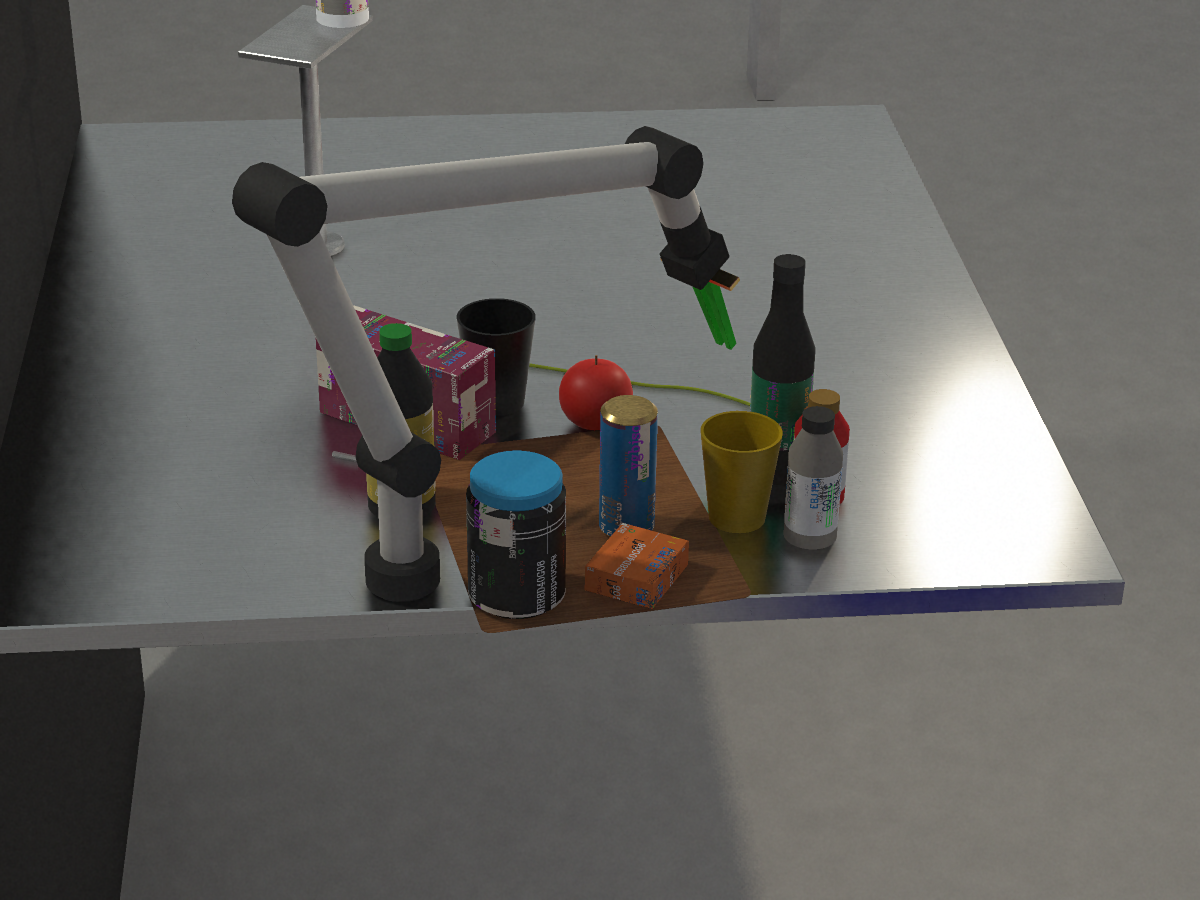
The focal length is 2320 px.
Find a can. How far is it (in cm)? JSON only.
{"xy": [627, 463], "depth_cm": 215.0}
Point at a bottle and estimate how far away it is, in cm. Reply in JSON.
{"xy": [784, 357], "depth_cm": 221.8}
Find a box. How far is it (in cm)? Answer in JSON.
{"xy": [636, 565], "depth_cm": 211.5}
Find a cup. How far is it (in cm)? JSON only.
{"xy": [507, 342], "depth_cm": 234.4}
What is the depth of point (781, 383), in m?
2.231
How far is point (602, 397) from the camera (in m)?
2.332
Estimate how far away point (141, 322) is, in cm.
256.4
